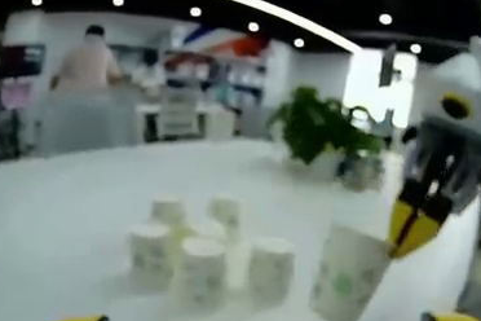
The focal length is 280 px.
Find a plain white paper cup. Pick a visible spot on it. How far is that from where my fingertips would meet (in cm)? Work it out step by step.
Where the fingertips would meet: at (254, 307), depth ~ 12.4 cm
Plain white paper cup: at (168, 209), depth ~ 41.0 cm
Ahead = object depth - fingertip depth = 41.0 - 12.4 = 28.6 cm
Right of the fingertips ~ -13.7 cm
Down from the fingertips ~ -3.8 cm
Straight-line distance = sqrt(ahead**2 + right**2 + down**2) = sqrt(28.6**2 + (-13.7)**2 + (-3.8)**2) = 31.9 cm
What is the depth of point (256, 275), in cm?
33.2
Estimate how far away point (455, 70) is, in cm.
15.6
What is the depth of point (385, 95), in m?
5.044
